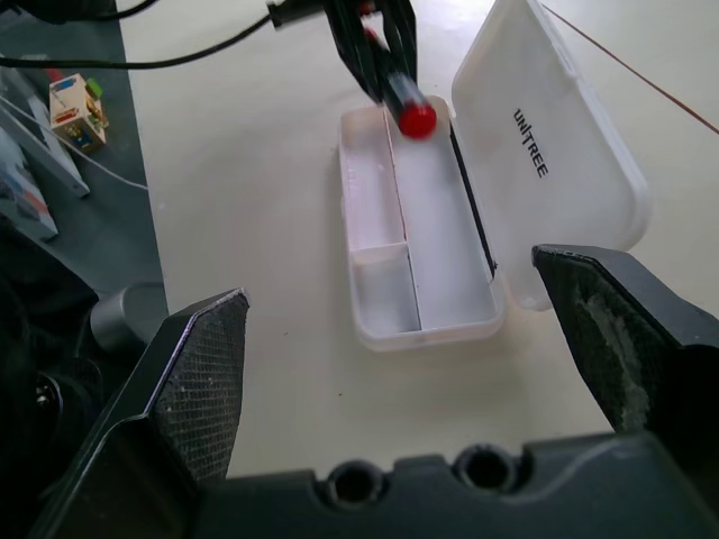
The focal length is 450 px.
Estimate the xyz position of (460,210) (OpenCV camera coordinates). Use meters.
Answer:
(0.072, -0.040, 0.298)

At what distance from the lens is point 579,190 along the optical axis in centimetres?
21.1

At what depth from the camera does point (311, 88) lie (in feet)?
1.269

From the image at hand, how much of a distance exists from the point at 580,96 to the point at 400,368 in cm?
16.6

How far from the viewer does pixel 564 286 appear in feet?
0.297

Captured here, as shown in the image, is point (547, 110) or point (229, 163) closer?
point (547, 110)

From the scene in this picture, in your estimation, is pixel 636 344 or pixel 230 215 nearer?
pixel 636 344

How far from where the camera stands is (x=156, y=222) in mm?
328

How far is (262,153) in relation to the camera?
0.352 meters

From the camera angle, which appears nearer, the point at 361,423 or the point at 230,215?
the point at 361,423

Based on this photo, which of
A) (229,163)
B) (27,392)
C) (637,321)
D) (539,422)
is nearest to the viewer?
(637,321)

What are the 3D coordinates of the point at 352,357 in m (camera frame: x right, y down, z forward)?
(-0.001, 0.050, 0.253)

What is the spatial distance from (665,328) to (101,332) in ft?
1.487

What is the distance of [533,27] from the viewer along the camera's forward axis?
0.245 metres

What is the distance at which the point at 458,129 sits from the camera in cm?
31.9

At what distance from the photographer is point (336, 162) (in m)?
0.336

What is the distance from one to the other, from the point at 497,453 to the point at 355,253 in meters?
0.226

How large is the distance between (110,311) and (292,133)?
0.799 ft

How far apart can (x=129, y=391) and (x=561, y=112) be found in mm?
234

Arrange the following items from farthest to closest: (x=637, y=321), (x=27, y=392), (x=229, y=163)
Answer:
(x=229, y=163) > (x=27, y=392) > (x=637, y=321)

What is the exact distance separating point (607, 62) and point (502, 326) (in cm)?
27.6

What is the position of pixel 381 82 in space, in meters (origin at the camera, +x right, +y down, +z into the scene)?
(0.017, -0.113, 0.268)

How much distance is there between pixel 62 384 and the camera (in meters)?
0.324
